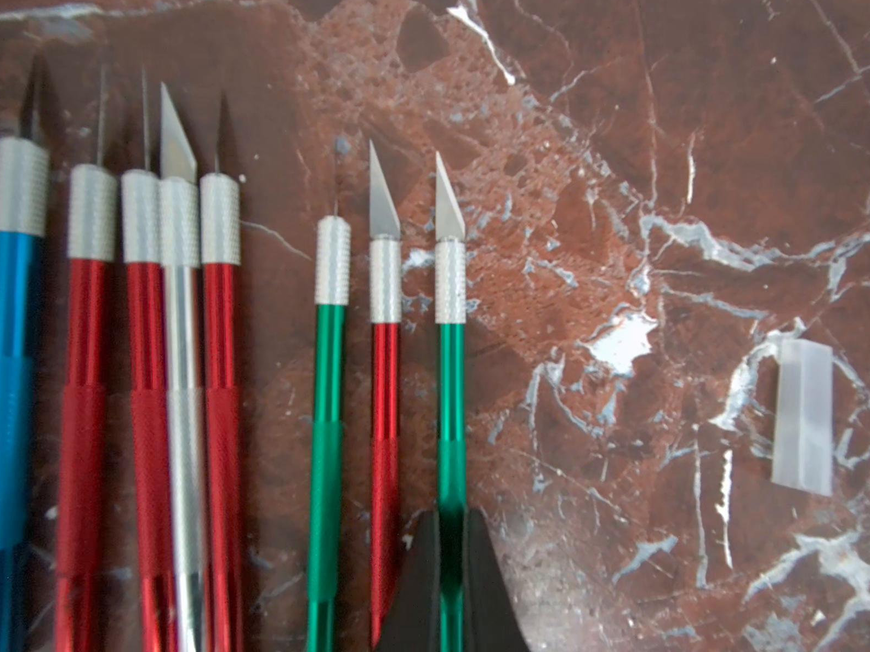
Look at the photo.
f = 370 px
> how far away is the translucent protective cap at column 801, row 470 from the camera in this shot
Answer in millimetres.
106 millimetres
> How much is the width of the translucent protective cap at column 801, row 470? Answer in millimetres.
16 millimetres
